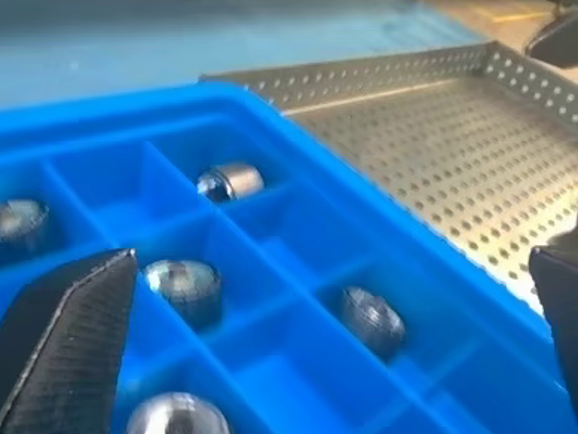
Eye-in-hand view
greater camera distance (the spot at (119, 333), the spot at (335, 141))	The spot at (335, 141)
farther of the spot at (575, 205) and the spot at (159, 152)	The spot at (575, 205)
the spot at (525, 14) z-depth	91.9 cm
the spot at (76, 281) depth value	8.1 cm
lens-to-spot at (46, 352) distance	6.8 cm
